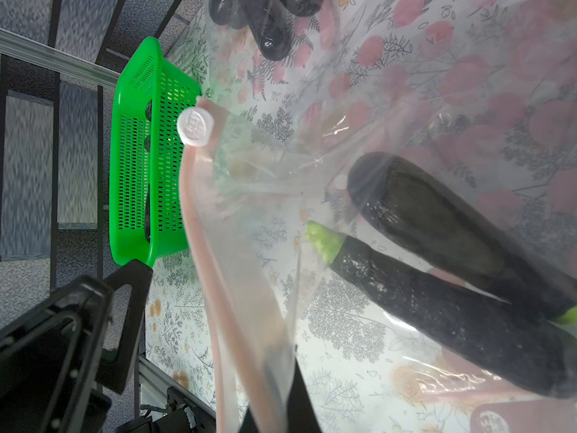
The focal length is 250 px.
(1) Please compare the spot at column 206, row 85 and the spot at column 100, row 31 and say which is nearer to the camera. Tell me briefly.
Solution: Looks like the spot at column 206, row 85.
(2) Please compare the spot at column 6, row 144 and the spot at column 417, row 347 and say which is nearer to the camera. Tell me briefly.
Solution: Looks like the spot at column 417, row 347.
(3) Please compare the spot at column 468, row 189 and the spot at column 36, row 291 and say which is nearer to the camera. Tell me briefly.
Solution: Looks like the spot at column 468, row 189.
(4) How far is the spot at column 468, row 412 from me, looking through this camera, in mm? A rough figure will do. Tell me briefly.
Solution: Approximately 195 millimetres.
